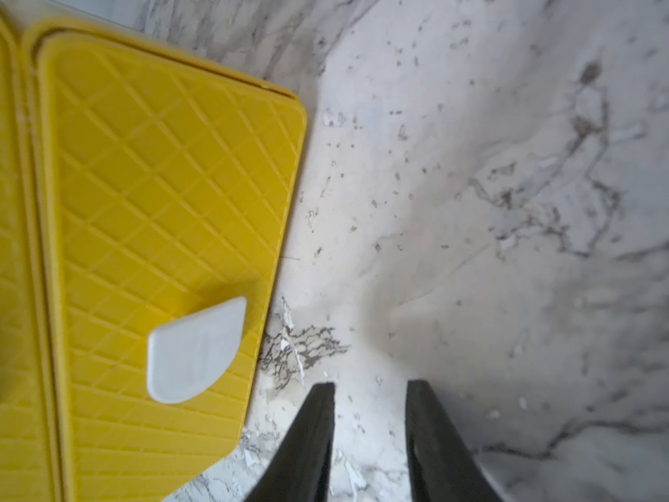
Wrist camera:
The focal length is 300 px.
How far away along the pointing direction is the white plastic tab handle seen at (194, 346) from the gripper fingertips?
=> 2 cm
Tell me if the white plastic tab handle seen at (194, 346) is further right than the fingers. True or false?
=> false
